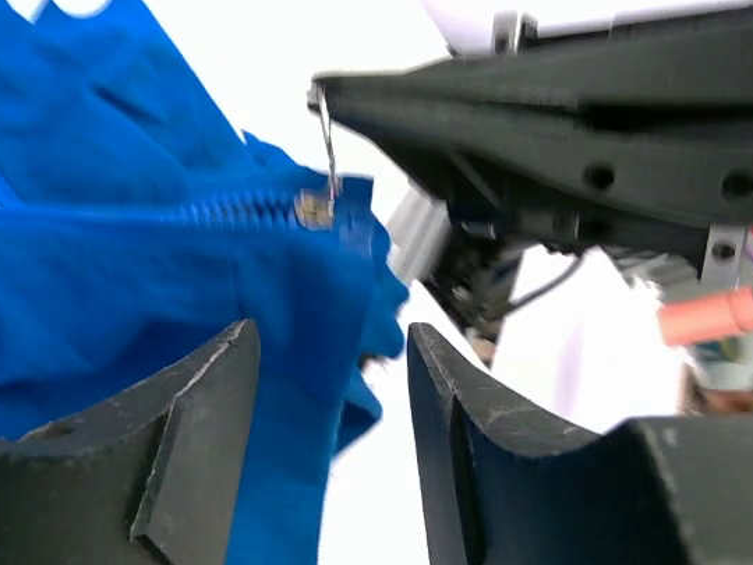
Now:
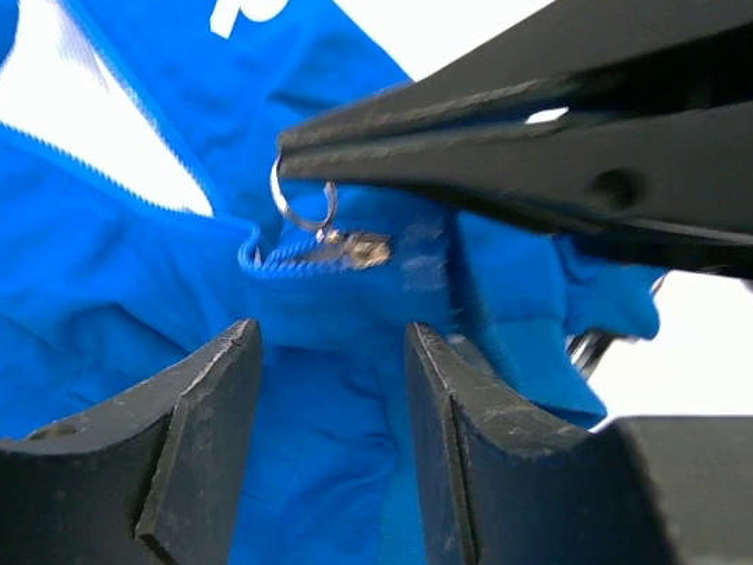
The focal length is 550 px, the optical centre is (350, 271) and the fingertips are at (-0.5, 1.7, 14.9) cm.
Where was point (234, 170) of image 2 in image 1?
[36, 170]
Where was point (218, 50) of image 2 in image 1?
[19, 33]
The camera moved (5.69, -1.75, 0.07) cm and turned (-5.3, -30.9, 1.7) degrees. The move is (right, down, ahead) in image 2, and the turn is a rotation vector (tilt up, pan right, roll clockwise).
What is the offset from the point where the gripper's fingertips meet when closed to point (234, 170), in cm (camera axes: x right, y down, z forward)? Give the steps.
In image 1: (36, 170)
Lens distortion: small
Corrected for the turn = (36, 170) rotated by (5.3, 30.9, -1.7) degrees = (356, 137)
Shift in x = 356 - 234 = 122 px
Pixels from centre = 356 - 350 = 6 px
Depth = (focal length * move right - pixels from centre * move ahead) / shift = (550 * 5.69 - 6 * 0.07) / 122 = (3129.5 - 0.42) / 122 = 3129.08 / 122 = 25.6 cm
Right of the camera = (x - centre x) * depth / focal length = (234 - 350) * 25.6 / 550 = -5.4 cm
Down from the camera = (y - centre y) * depth / focal length = (170 - 271) * 25.6 / 550 = -4.7 cm
Offset = (right, down, depth) - fingertips = (-5.4, -4.7, 25.6) - (-0.5, 1.7, 14.9) = (-4.9, -6.4, 10.7) cm
Would the fingertips close on that exact spot? no
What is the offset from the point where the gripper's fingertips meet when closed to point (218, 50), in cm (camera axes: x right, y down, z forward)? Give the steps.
In image 1: (19, 33)
Lens distortion: small
Corrected for the turn = (19, 33) rotated by (5.3, 30.9, -1.7) degrees = (337, 16)
Shift in x = 337 - 218 = 119 px
Pixels from centre = 337 - 350 = -13 px
Depth = (focal length * move right - pixels from centre * move ahead) / shift = (550 * 5.69 - (-13) * 0.07) / 119 = (3129.5 - (-0.91)) / 119 = 3130.41 / 119 = 26.3 cm
Right of the camera ≈ -6.4 cm
Down from the camera ≈ -10.7 cm
Offset = (right, down, depth) - fingertips = (-6.4, -10.7, 26.3) - (-0.5, 1.7, 14.9) = (-5.9, -12.4, 11.4) cm
Would the fingertips close on that exact spot? no
